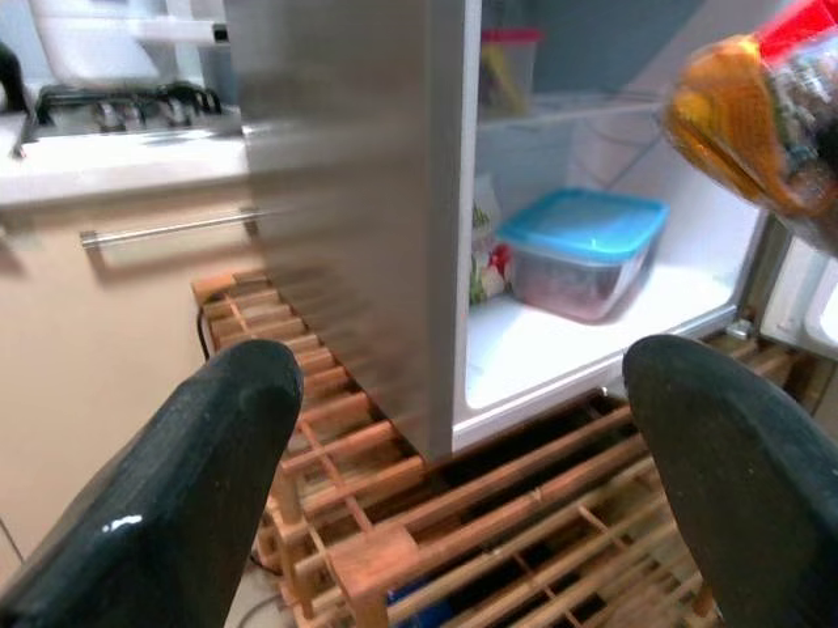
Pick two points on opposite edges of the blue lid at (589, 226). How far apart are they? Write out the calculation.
Real size ≈ 13.1 cm
Endpoints: (516, 215), (654, 236)
Size in the image = √((654 − 516)² + (236 − 215)²) = 140 px
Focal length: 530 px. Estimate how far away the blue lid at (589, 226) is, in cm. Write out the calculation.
Depth = focal length × real size ÷ size in the image = 530 × 13.1 ÷ 140 = 49.6 cm
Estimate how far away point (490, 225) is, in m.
0.521
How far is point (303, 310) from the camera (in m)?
0.577
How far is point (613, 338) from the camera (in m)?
0.494
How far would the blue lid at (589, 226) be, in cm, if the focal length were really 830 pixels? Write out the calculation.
Depth = focal length × real size ÷ size in the image = 830 × 13.1 ÷ 140 = 77.7 cm
